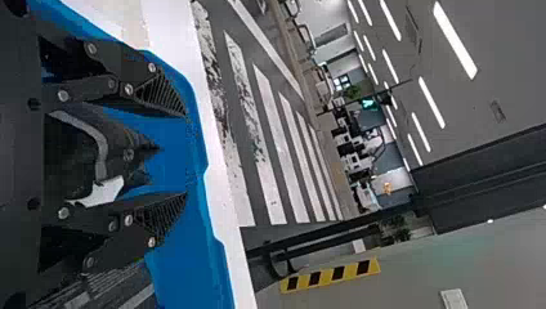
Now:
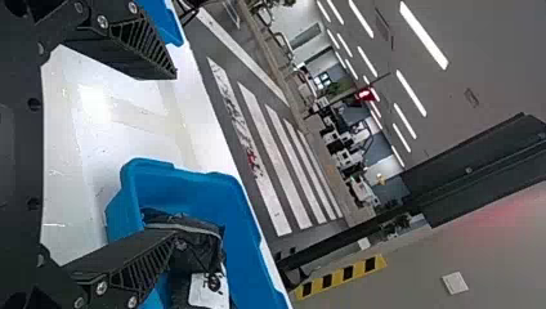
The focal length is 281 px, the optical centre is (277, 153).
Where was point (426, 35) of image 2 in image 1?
[457, 40]
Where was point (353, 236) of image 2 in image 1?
[348, 233]
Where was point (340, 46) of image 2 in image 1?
[365, 49]
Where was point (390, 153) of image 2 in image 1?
[401, 165]
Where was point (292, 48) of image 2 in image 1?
[316, 45]
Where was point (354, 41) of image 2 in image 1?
[380, 44]
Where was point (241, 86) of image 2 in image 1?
[256, 69]
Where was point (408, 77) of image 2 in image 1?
[430, 85]
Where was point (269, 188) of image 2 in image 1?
[270, 176]
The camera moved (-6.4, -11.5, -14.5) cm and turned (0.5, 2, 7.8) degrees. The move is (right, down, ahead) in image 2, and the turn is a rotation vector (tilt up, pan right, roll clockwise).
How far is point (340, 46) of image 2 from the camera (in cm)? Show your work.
In image 1: (365, 49)
Lens distortion: small
Without the rotation = (365, 49) rotated by (-0.5, -2, -7.8) degrees = (340, 43)
Parallax in y = 43 - 46 = -3 px, too small to triangulate
Estimated depth ≈ 796.0 cm
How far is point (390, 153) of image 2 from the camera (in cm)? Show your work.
In image 1: (401, 165)
Lens distortion: small
Without the rotation = (401, 165) rotated by (-0.5, -2, -7.8) degrees = (390, 151)
Parallax in y = 151 - 153 = -2 px, too small to triangulate
Estimated depth ≈ 939.1 cm
